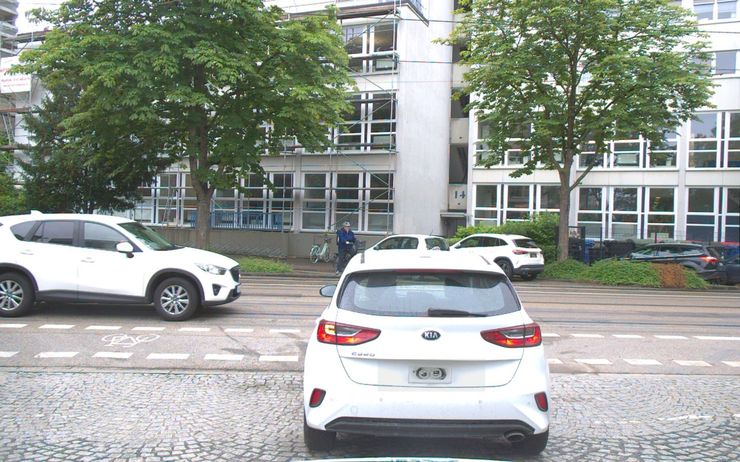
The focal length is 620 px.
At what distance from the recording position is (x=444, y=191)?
36.3 meters

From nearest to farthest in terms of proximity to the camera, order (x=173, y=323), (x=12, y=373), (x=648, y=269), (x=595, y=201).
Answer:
(x=12, y=373)
(x=173, y=323)
(x=648, y=269)
(x=595, y=201)

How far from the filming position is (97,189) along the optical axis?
25.5m

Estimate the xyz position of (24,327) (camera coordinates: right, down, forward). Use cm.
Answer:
(-546, 148, 967)

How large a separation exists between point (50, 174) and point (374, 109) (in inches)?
646

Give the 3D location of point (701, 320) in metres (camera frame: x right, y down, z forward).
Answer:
(6.38, 1.75, 12.22)

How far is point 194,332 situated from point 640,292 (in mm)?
13548

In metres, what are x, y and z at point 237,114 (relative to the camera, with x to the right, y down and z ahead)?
(-5.03, -3.91, 22.55)

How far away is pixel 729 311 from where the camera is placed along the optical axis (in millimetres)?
13832

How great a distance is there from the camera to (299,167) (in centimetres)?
3182

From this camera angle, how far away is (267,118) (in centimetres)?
2696

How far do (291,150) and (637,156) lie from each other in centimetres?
1924

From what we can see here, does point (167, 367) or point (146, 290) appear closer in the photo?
point (167, 367)

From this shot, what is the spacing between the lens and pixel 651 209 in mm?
33581

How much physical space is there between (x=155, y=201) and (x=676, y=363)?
32058 millimetres

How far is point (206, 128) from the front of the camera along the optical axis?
2282 cm

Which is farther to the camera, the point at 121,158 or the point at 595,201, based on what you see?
the point at 595,201

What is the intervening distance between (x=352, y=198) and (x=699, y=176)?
19019 mm

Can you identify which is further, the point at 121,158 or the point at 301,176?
the point at 301,176

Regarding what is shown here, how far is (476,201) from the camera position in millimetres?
35548

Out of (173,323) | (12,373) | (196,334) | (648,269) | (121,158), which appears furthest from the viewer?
(121,158)

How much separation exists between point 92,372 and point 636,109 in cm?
2245

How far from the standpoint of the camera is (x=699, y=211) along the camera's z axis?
3261 centimetres
